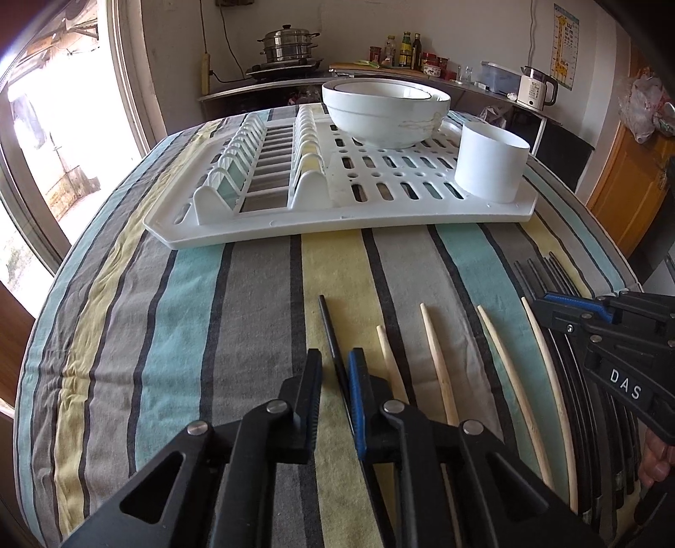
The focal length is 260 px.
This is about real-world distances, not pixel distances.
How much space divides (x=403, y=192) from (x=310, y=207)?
83 millimetres

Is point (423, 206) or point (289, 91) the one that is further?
point (289, 91)

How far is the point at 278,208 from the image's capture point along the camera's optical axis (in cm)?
18.9

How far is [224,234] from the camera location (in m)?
0.167

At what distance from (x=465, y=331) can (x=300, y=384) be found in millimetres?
99

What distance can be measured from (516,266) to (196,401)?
0.765 feet

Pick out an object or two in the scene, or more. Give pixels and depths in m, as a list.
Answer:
- white bowl (385,111): 0.206 m
- rack (346,217): 0.179 m
- cup (491,165): 0.171 m

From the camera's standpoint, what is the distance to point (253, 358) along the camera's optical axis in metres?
0.129

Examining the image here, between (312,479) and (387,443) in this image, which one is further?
(312,479)

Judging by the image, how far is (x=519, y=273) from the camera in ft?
0.527

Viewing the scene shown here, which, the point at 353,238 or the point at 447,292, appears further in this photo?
the point at 353,238

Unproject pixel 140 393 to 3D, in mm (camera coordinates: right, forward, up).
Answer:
(-114, 113, -61)

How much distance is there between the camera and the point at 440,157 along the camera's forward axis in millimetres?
261

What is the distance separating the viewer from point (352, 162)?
247mm

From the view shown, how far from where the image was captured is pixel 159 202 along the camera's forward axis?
0.662 ft

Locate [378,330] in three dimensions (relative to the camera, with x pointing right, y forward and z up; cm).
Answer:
(2.4, 13.7, -2.2)

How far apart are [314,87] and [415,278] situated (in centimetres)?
120.7

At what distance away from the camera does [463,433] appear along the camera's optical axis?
6.2 cm
